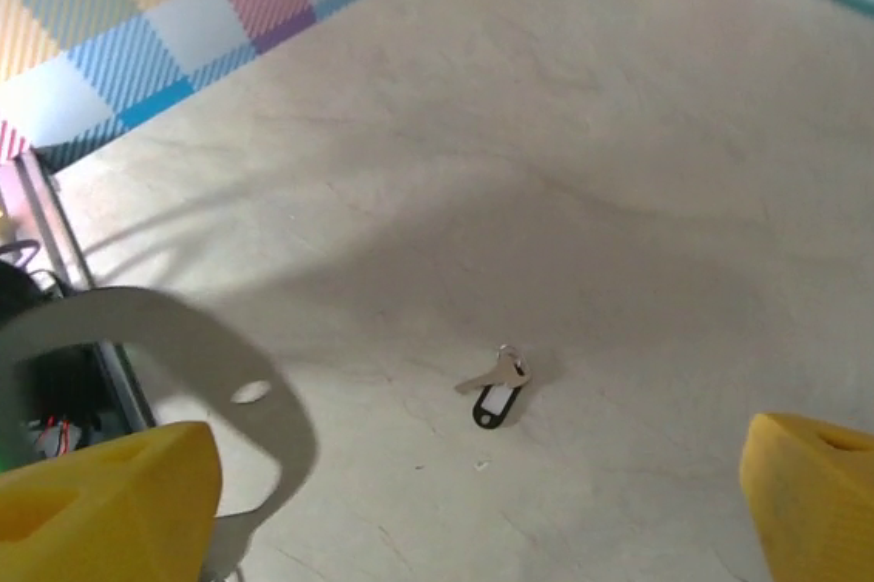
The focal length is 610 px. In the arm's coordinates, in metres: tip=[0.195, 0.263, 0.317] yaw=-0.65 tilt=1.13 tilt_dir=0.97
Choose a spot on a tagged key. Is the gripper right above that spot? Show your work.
Tagged key: at (497, 388)
Spot straight below the gripper: below the picture
Offset right in the picture ≈ -0.020 m
Offset up in the picture ≈ 0.140 m
Picture right, in the arm's axes = (cos(yaw), sin(yaw)) = (cos(-0.65), sin(-0.65)) = (0.796, -0.605)
Picture up, in the arm's axes = (-sin(yaw), cos(yaw)) = (0.605, 0.796)
Move = offset right × picture right + offset up × picture up = -0.020 × (0.796, -0.605) + 0.140 × (0.605, 0.796) = (0.069, 0.124) m
Goal = tip + move = (0.195, 0.263) + (0.069, 0.124) = (0.264, 0.387) m
Distance to move = √(0.069² + 0.124²) = 0.142 m
Lined up (within 0.02 m)? 0.142 ≥ 0.02, so no
